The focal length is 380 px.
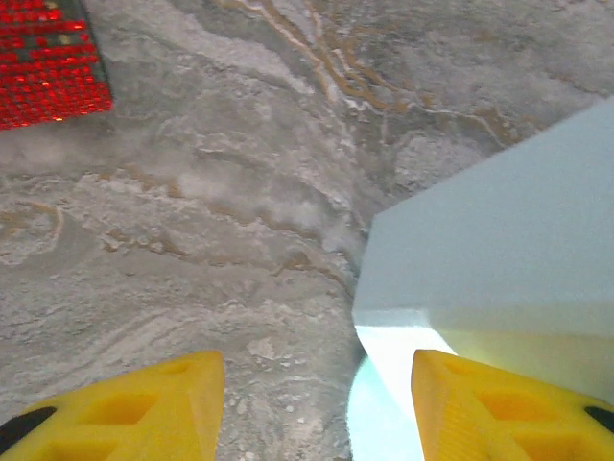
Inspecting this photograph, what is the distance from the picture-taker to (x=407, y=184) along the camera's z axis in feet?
0.53

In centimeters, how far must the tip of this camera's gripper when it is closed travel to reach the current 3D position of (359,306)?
5.0

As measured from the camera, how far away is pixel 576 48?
205 mm

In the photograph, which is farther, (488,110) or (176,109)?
(488,110)

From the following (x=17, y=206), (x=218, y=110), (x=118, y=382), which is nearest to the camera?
(x=118, y=382)

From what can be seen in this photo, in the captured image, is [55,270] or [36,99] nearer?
[36,99]

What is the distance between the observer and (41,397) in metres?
0.11

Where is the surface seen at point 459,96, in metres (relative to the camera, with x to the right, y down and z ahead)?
(0.068, -0.062, 0.173)

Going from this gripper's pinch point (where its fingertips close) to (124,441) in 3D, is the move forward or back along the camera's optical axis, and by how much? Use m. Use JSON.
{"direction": "back", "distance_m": 0.037}

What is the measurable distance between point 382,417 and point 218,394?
0.09m

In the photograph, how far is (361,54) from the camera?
15.3 centimetres

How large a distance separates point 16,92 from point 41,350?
0.240 feet

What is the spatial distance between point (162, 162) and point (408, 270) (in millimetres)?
87

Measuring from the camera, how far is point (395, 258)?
0.13 meters

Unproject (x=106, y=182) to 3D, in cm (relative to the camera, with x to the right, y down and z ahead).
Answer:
(-6.5, -1.5, 11.8)

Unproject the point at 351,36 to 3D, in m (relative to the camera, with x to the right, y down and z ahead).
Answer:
(0.016, -0.079, 0.151)

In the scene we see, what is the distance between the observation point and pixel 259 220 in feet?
0.45

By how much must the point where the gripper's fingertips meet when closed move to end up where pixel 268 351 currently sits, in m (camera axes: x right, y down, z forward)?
(-0.017, 0.009, 0.045)

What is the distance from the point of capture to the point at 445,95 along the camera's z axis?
170 millimetres

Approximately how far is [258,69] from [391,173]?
0.220 ft

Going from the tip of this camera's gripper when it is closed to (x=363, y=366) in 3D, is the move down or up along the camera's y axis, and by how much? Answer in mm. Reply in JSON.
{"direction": "down", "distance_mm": 20}

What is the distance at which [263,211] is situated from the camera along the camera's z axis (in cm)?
13.7

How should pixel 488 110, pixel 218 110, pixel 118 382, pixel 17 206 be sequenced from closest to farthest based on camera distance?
pixel 118 382, pixel 17 206, pixel 218 110, pixel 488 110

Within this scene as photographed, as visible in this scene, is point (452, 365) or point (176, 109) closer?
point (452, 365)

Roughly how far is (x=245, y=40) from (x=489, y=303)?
118 mm

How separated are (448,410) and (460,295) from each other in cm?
2.9

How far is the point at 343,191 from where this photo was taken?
0.15 meters
